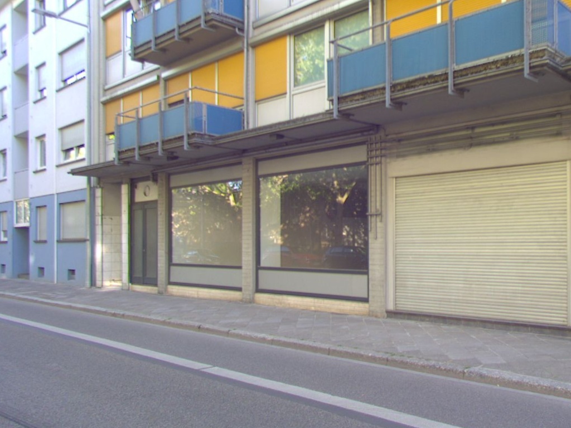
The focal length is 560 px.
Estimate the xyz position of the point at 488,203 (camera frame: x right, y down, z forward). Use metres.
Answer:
(3.30, -0.17, 8.75)

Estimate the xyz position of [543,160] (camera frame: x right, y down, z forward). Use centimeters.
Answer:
(391, -80, 806)

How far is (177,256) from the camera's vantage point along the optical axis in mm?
16500

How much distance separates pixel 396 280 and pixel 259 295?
4023mm

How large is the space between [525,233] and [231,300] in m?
7.80

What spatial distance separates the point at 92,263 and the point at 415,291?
13269mm

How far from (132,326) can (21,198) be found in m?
16.4

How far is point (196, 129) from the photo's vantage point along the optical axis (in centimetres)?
1274

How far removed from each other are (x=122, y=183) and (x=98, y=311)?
5523 mm

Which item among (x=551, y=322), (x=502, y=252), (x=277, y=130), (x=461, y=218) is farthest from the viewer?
(x=277, y=130)

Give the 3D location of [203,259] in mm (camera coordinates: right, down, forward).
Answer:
(-2396, 1345, 17048)

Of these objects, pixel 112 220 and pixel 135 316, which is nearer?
pixel 135 316

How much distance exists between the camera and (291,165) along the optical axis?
12440 millimetres

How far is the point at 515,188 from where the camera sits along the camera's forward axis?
8.38 m

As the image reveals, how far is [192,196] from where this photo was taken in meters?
16.9

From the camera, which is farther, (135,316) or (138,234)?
(138,234)

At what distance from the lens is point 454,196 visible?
924cm

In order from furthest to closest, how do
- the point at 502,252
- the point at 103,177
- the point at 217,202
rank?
the point at 103,177
the point at 217,202
the point at 502,252

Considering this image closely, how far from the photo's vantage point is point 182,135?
13.1 meters

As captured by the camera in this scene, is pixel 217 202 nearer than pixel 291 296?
No

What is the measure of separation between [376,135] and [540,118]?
319cm

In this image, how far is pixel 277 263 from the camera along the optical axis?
44.8 feet

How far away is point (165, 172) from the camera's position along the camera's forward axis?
53.4 feet
